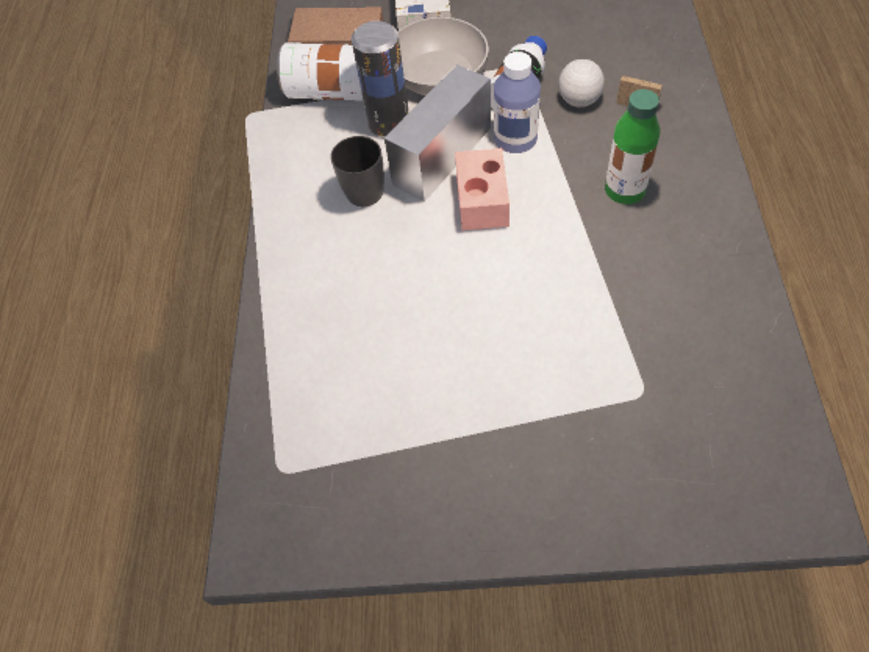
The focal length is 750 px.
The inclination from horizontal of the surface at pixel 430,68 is 0°.
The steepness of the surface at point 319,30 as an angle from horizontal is 0°.
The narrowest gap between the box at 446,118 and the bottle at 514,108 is 0.8 cm.
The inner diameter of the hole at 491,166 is 2.0 cm.
